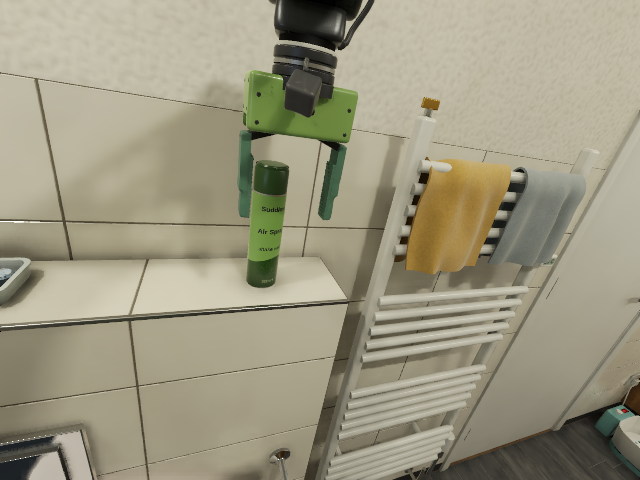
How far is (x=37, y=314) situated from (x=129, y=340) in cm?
11.0

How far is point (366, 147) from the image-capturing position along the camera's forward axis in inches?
22.60

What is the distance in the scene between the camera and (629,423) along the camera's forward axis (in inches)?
68.76

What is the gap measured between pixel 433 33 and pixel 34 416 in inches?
33.91

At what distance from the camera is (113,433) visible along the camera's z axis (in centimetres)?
47.5

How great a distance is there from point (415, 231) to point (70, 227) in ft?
1.92

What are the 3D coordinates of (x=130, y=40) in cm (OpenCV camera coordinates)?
(-25.3, -26.7, 39.7)

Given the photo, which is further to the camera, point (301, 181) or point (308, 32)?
point (301, 181)

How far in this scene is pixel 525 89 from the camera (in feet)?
2.09

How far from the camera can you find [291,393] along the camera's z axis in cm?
57.6

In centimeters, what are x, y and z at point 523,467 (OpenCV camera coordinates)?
(103.8, 116.1, 151.6)

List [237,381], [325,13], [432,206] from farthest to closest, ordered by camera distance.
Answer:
1. [432,206]
2. [237,381]
3. [325,13]

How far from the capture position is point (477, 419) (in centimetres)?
133.9

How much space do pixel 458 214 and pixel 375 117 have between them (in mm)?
241

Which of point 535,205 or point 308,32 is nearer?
point 308,32

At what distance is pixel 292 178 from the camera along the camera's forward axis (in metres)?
0.55

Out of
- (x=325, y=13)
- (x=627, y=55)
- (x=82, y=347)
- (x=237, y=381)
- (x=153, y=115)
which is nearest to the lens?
(x=325, y=13)

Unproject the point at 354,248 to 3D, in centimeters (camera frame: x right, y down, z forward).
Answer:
(7.8, 1.9, 67.3)

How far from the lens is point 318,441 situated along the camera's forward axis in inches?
38.48

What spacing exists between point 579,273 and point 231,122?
4.130ft

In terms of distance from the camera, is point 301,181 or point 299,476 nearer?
point 301,181

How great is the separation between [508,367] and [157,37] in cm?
150.2

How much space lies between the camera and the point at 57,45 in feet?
1.24
